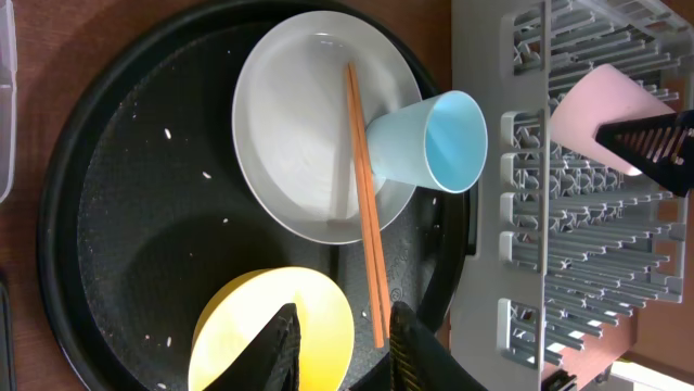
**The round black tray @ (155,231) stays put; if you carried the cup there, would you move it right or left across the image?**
left

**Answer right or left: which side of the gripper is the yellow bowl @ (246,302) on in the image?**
left

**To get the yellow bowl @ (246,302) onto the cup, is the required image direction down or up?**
up

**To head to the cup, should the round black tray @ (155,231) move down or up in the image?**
up

